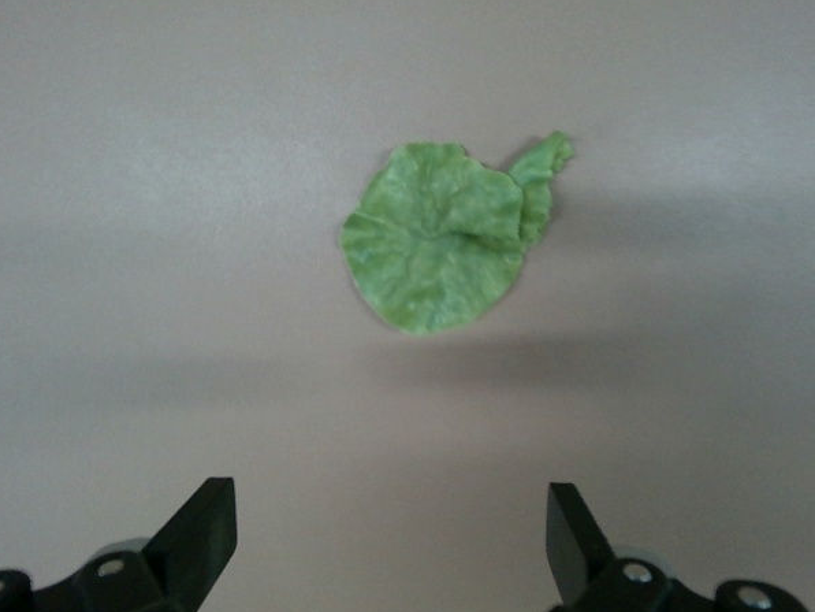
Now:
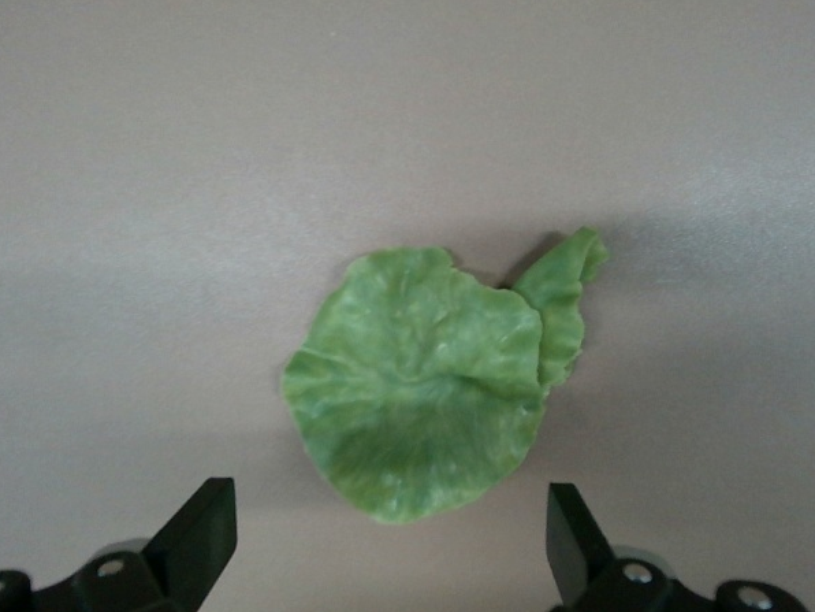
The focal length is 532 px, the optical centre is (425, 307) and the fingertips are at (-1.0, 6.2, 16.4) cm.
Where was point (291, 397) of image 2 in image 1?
[346, 246]
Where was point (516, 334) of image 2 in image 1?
[505, 203]
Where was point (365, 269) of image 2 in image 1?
[404, 154]
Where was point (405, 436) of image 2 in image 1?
[425, 275]
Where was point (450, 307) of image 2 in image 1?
[461, 183]
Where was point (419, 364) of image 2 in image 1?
[437, 224]
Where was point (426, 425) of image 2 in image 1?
[440, 268]
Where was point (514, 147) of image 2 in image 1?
[512, 73]
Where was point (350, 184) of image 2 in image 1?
[394, 94]
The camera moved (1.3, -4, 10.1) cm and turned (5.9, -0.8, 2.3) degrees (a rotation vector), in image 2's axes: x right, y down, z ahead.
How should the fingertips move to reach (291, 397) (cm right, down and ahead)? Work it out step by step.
Same point in image 1: (346, 246)
Lens distortion: small
Corrected for the turn = (346, 246) rotated by (-5.9, 0.8, -2.3) degrees = (353, 304)
Disparity in y = 304 - 397 = -93 px
Pixels from centre = 304 - 307 = -3 px
Depth = (focal length * move down - pixels from centre * move ahead) / disparity = (532 * (-4) - (-3) * 10.1) / (-93) = (-2128 - (-30.3)) / (-93) = -2097.7 / (-93) = 22.6 cm
Right of the camera = (x - centre x) * depth / focal length = (291 - 425) * 22.6 / 532 = -5.7 cm
Down from the camera = (y - centre y) * depth / focal length = (397 - 307) * 22.6 / 532 = 3.8 cm
Offset = (right, down, depth) - fingertips = (-5.7, 3.8, 22.6) - (-1.0, 6.2, 16.4) = (-4.7, -2.4, 6.2) cm
Would closing now pinch that exact spot? no
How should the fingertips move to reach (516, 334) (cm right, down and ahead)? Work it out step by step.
Same point in image 1: (505, 203)
Lens distortion: small
Corrected for the turn = (505, 203) rotated by (-5.9, 0.8, -2.3) degrees = (508, 256)
Disparity in y = 256 - 334 = -78 px
Pixels from centre = 256 - 307 = -51 px
Depth = (focal length * move down - pixels from centre * move ahead) / disparity = (532 * (-4) - (-51) * 10.1) / (-78) = (-2128 - (-515.1)) / (-78) = -1612.9 / (-78) = 20.7 cm
Right of the camera = (x - centre x) * depth / focal length = (516 - 425) * 20.7 / 532 = 3.5 cm
Down from the camera = (y - centre y) * depth / focal length = (334 - 307) * 20.7 / 532 = 1.1 cm
Offset = (right, down, depth) - fingertips = (3.5, 1.1, 20.7) - (-1.0, 6.2, 16.4) = (4.5, -5.1, 4.3) cm
Would closing now pinch that exact spot? no
